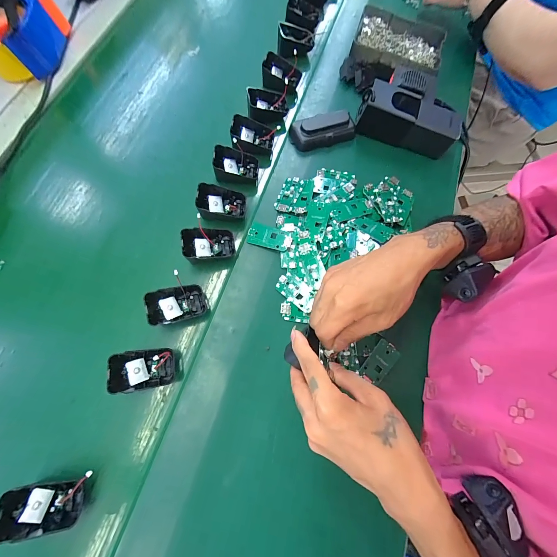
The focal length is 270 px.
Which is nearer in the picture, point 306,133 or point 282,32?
point 306,133

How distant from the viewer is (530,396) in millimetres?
207

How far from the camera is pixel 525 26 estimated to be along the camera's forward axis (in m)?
0.49

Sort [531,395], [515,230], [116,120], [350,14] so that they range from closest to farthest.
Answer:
1. [531,395]
2. [515,230]
3. [116,120]
4. [350,14]

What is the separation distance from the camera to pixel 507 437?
0.22 meters

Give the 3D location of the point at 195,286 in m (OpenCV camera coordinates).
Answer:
(-0.109, 0.011, 0.357)

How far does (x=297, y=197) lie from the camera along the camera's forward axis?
0.41m

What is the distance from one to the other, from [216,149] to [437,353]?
1.350 ft

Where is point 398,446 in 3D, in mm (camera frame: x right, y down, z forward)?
(92, 128, 207)

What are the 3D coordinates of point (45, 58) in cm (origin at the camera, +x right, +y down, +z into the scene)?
(-39.9, -37.7, 46.4)

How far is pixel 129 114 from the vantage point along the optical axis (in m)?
0.46

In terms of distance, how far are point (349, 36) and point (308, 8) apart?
9.9cm

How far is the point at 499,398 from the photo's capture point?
0.764 ft

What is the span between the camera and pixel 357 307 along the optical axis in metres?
0.24

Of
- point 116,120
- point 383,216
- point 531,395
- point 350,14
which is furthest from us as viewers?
point 350,14

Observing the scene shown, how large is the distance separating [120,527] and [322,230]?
0.42m

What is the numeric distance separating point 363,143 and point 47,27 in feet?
1.86

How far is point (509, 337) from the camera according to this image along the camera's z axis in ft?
0.78

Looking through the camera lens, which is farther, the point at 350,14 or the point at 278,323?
the point at 350,14

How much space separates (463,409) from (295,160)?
1.298 feet

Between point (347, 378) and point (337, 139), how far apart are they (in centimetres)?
38.1

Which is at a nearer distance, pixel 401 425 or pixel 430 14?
pixel 401 425

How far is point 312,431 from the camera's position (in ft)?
0.74
